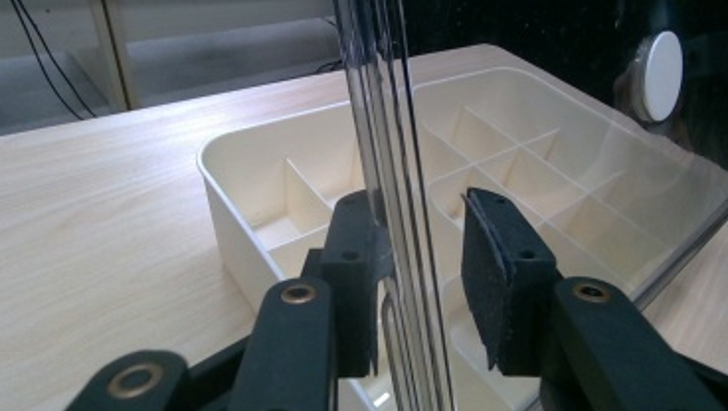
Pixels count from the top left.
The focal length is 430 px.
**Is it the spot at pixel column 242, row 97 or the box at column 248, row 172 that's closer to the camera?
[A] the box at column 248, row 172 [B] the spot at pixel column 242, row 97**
A

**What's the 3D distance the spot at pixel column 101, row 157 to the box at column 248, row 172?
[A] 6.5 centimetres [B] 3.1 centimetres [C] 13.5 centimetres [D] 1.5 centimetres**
C

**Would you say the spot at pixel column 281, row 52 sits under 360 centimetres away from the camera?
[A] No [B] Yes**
B

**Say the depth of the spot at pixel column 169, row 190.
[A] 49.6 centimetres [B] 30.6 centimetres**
B

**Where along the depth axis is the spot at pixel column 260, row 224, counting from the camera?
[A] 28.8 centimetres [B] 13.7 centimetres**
A

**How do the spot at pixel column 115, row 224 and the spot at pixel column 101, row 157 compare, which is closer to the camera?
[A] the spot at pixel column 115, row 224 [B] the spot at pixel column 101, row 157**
A

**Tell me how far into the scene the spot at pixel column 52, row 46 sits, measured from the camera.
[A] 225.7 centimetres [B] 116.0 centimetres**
B

